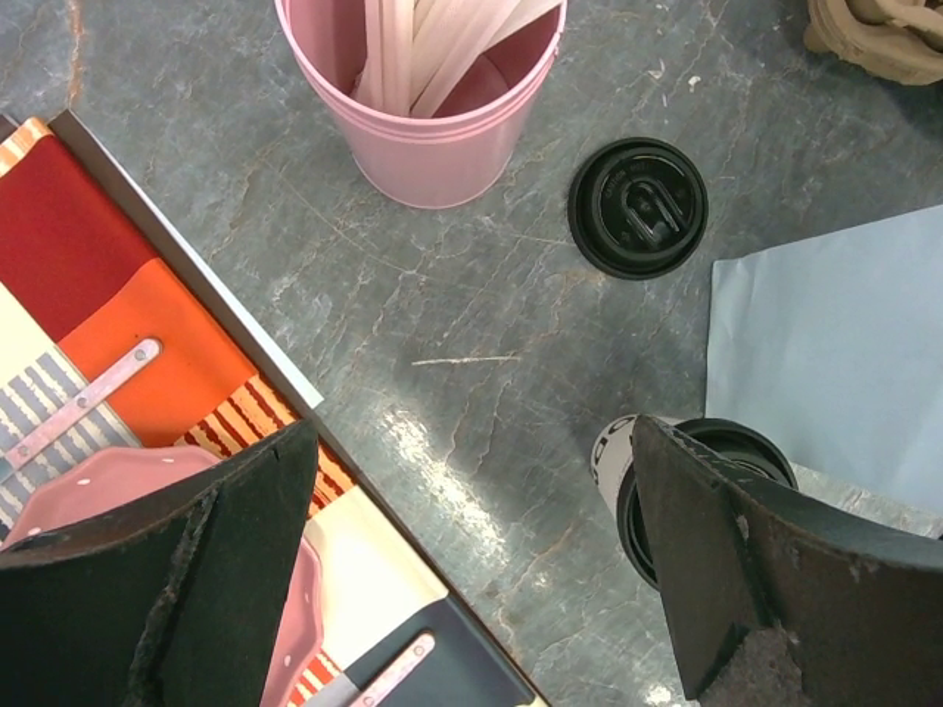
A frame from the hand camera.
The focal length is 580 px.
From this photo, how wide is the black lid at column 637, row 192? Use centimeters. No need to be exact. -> Close to 8 centimeters.
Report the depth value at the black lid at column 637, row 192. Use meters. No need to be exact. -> 0.35 meters from the camera.
